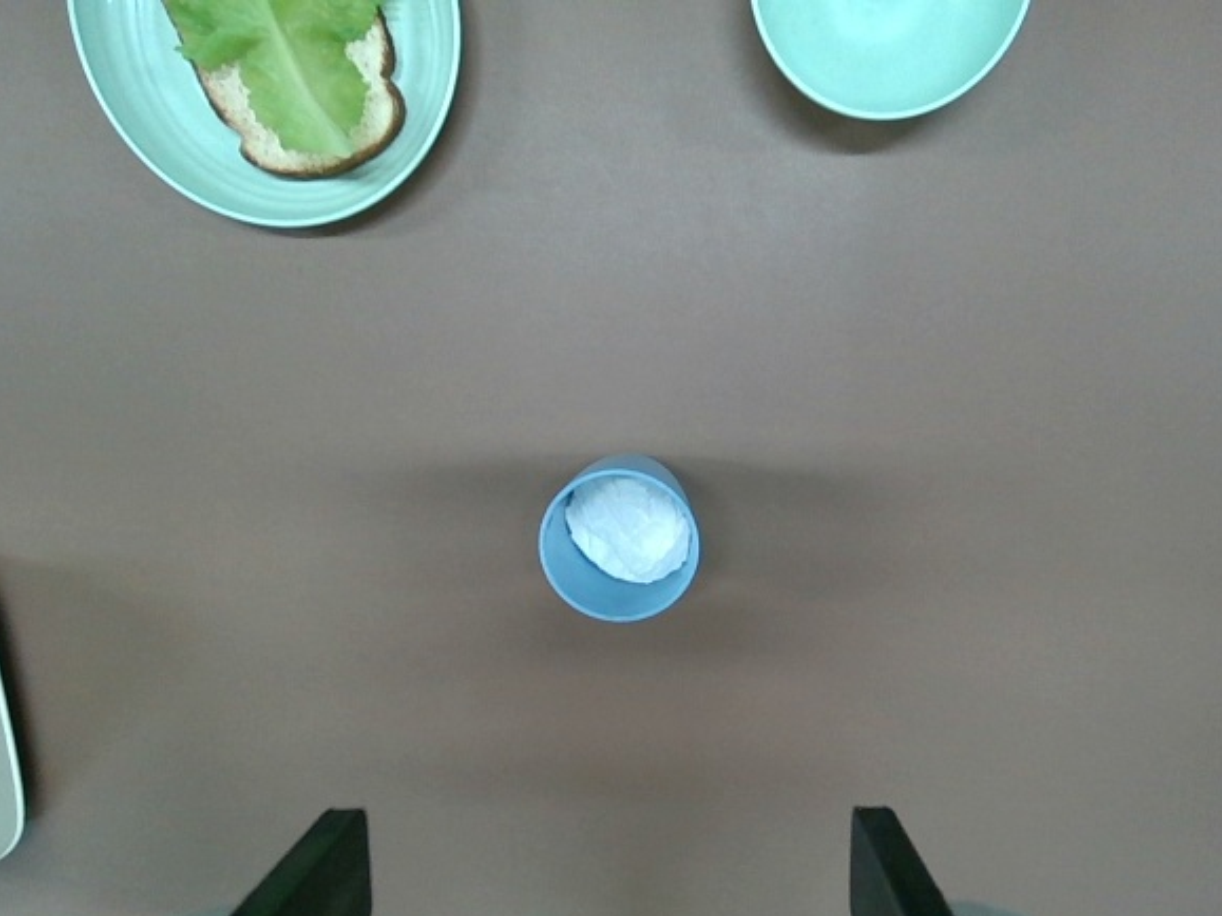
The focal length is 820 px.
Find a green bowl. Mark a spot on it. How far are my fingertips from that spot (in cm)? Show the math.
Where the fingertips would meet: at (611, 825), depth ≈ 16.4 cm
Green bowl: at (864, 58), depth ≈ 42.4 cm
Forward = object depth - fingertip depth = 42.4 - 16.4 = 26.0 cm
Right of the fingertips ≈ 11.5 cm
Down from the fingertips ≈ -30.1 cm
Total distance = √(forward² + right² + down²) = √(26.0² + 11.5² + (-30.1)²) = 41.4 cm
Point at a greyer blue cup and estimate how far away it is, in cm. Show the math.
Pixel: (583, 585)
Edge pixels: (564, 600), (679, 485)
Span in pixels = √((679 - 564)² + (600 - 485)²) = 163 px
Actual span ≈ 8.4 cm
Distance = focal length × actual span / span in pixels = 820 × 8.4 / 163 = 42.3 cm
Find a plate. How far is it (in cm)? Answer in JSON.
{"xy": [146, 89], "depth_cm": 43.4}
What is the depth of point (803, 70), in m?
0.413
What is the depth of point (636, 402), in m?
0.488
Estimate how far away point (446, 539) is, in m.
0.511
